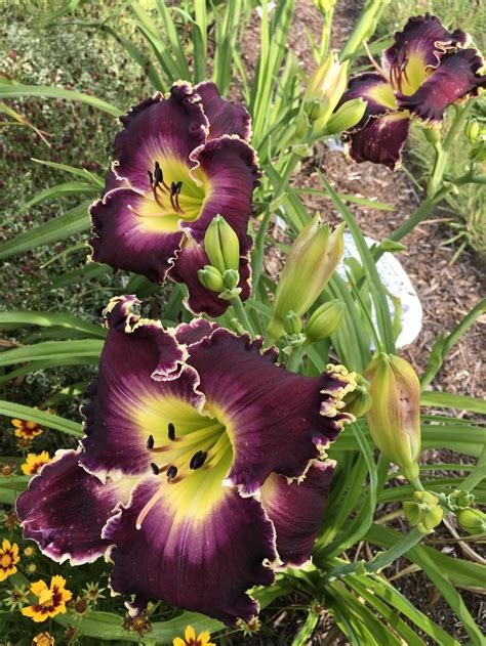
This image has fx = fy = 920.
> Would a 3 centimetres slot accommodate the purple petal with white edge located at (x=134, y=393) widthwise?
A: No
B: Yes
A
> How about the daylily bloom located at (x=190, y=465), does it exceed 20 centimetres across?
A: Yes
B: No
B
> To pick up the elongated bud located at (x=395, y=411), how wide is it across?
A: 2 centimetres
B: 1 centimetre
A
